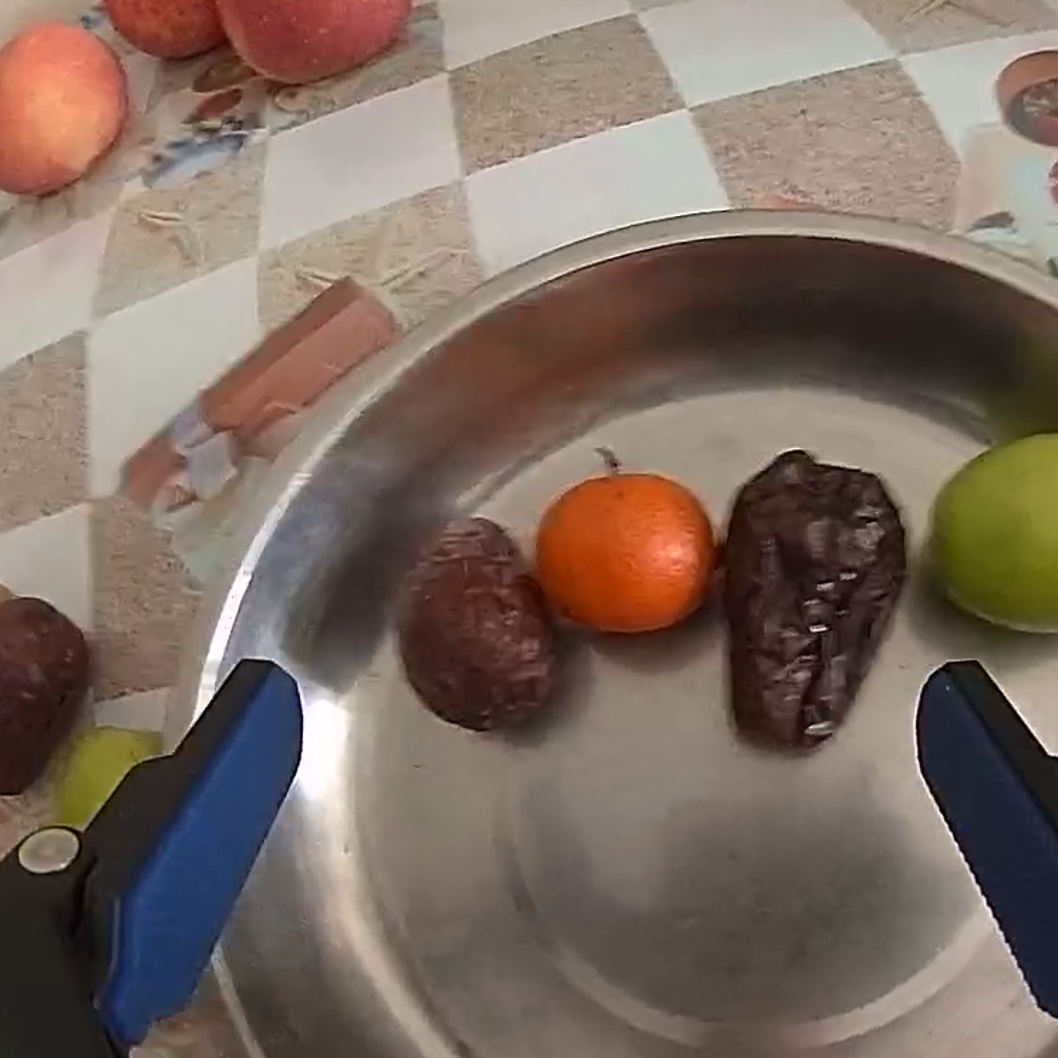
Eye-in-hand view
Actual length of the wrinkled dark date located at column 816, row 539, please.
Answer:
about 5.3 centimetres
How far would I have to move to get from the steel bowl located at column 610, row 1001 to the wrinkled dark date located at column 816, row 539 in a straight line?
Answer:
about 10.1 centimetres
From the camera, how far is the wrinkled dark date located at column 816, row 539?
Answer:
about 15.1 centimetres
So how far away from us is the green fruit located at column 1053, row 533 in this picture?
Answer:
about 14.3 centimetres
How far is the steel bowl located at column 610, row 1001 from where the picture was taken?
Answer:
about 14.8 centimetres
